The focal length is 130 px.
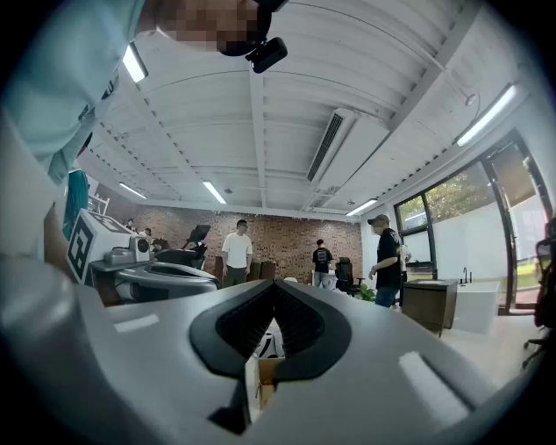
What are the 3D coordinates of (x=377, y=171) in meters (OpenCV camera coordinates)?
(2.092, -1.048, 2.279)

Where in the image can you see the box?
[264,370]

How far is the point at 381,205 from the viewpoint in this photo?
3.408 meters

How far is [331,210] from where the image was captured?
3.979 metres

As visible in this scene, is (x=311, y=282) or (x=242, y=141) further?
(x=311, y=282)

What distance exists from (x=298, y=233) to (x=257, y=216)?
1418 millimetres

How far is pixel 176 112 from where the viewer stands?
4.136ft

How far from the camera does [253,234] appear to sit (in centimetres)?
402.7

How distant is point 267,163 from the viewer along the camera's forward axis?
2.465m

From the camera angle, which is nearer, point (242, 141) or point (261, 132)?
point (261, 132)

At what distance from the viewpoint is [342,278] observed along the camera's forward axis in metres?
2.913

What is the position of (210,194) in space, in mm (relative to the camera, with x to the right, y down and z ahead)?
(-2120, -866, 3794)

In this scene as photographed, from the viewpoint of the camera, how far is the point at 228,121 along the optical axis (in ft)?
5.073

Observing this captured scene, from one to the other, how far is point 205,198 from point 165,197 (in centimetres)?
178.0

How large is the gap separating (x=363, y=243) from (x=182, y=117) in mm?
5674

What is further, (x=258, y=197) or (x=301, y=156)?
(x=258, y=197)

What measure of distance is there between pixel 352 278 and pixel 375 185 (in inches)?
94.09

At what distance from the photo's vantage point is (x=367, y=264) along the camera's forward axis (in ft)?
12.533
